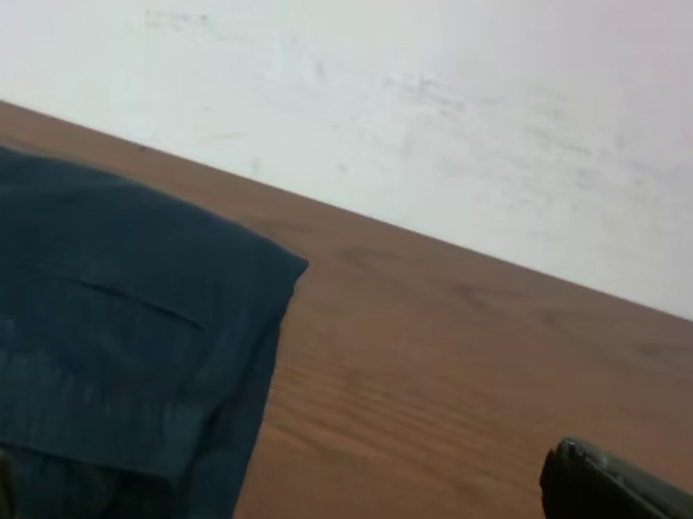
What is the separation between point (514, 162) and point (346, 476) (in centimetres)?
38.6

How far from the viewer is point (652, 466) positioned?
1.369 feet

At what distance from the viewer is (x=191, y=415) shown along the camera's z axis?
265 millimetres

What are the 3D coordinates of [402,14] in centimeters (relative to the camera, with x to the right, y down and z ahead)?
(4.7, -21.7, 51.3)

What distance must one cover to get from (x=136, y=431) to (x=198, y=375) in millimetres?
50

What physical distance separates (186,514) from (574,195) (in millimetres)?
500

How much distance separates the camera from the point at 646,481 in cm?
8.2

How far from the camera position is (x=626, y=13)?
1.705 ft

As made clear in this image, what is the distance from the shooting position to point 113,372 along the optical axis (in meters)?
0.265

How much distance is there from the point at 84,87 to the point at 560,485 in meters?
0.569

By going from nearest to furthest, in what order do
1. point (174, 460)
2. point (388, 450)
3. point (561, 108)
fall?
point (174, 460), point (388, 450), point (561, 108)

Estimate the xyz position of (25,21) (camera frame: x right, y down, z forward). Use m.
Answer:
(-0.305, -0.226, 0.504)

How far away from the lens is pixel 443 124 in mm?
562

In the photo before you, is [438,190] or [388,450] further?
[438,190]

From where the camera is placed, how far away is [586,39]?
52.9 centimetres

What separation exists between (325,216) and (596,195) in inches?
10.79

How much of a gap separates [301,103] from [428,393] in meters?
0.304

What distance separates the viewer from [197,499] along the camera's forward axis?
0.816ft

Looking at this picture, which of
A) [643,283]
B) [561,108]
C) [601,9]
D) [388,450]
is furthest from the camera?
[643,283]

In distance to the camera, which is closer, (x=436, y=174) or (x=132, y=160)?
(x=132, y=160)

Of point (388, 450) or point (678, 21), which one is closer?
point (388, 450)

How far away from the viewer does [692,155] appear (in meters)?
0.583

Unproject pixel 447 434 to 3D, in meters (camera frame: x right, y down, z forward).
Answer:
(0.063, 0.112, 0.367)
